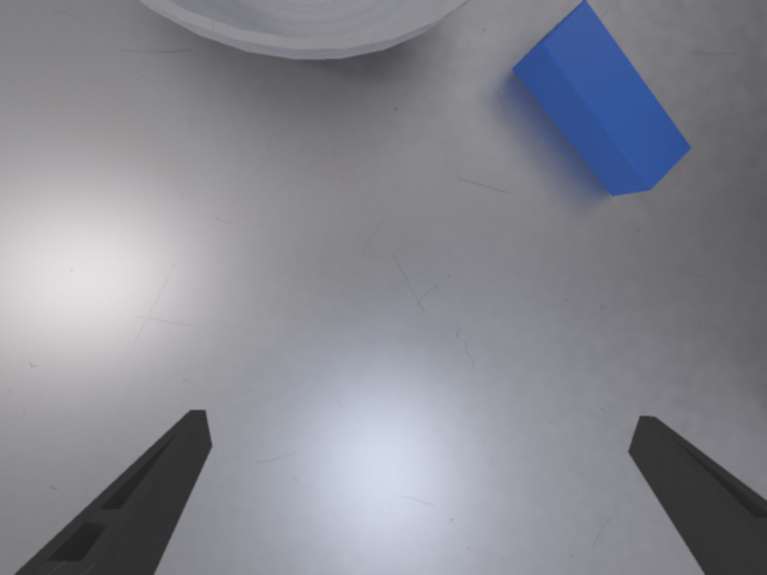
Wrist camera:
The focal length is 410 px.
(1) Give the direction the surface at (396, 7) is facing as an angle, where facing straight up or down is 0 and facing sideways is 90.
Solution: 46 deg
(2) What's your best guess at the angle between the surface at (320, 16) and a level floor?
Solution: 36 deg
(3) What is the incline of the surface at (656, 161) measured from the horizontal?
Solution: 0 deg
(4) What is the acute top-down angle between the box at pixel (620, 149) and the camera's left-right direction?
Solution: 46 deg
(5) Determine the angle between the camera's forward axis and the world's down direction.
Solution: 11 deg
